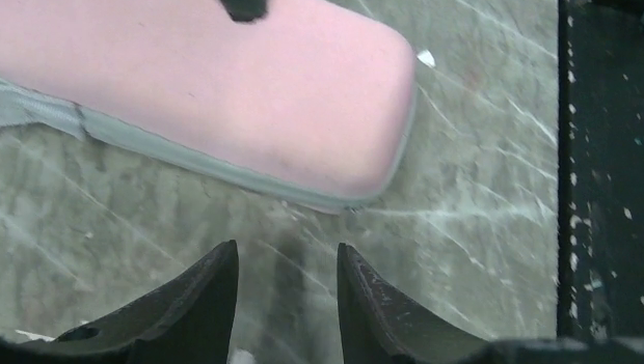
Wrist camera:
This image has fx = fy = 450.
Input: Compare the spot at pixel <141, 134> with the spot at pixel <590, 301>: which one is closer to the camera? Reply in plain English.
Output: The spot at pixel <141, 134> is the nearer one.
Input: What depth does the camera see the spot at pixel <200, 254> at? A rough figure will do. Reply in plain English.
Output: Close to 19 cm.
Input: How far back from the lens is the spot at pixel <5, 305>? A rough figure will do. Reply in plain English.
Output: The spot at pixel <5, 305> sits about 17 cm away.
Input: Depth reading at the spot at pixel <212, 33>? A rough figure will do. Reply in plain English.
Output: Close to 17 cm.
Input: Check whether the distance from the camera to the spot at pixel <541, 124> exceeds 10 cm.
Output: Yes
